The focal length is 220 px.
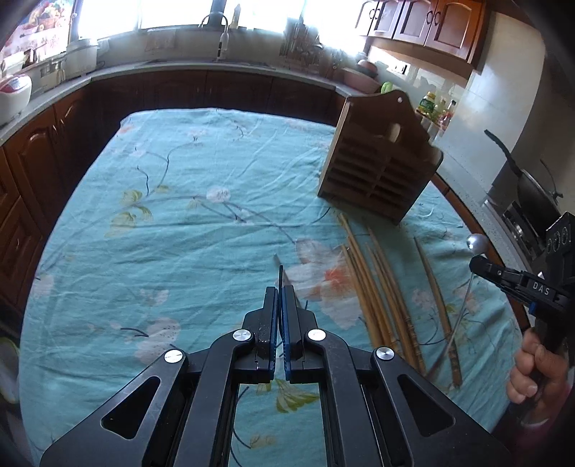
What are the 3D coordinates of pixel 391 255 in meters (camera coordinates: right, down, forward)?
(0.150, 0.026, 0.263)

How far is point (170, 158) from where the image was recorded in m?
0.294

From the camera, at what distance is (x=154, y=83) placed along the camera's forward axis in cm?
82.4

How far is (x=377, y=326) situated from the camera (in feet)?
0.623

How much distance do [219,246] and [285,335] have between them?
149mm

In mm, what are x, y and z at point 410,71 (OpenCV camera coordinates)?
(930, -1139, 1004)

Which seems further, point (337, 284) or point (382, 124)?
point (382, 124)

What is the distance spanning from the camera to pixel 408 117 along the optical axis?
0.247 metres

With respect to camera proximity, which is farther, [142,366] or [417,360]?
[417,360]

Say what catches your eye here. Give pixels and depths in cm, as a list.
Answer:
- wooden slatted utensil holder (377, 172): 26.4 cm
- teal floral cloth (173, 222): 21.8 cm

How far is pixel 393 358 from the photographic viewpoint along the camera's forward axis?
6.3 cm

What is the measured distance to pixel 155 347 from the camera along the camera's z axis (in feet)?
0.444

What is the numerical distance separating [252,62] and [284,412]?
5.650 feet

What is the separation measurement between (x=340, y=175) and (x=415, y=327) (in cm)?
21.3

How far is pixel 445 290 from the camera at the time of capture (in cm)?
24.3

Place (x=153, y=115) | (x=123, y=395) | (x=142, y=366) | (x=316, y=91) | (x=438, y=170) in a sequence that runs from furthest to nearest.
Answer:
1. (x=316, y=91)
2. (x=438, y=170)
3. (x=153, y=115)
4. (x=142, y=366)
5. (x=123, y=395)

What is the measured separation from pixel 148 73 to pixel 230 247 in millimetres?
1188

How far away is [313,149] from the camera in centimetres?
41.1
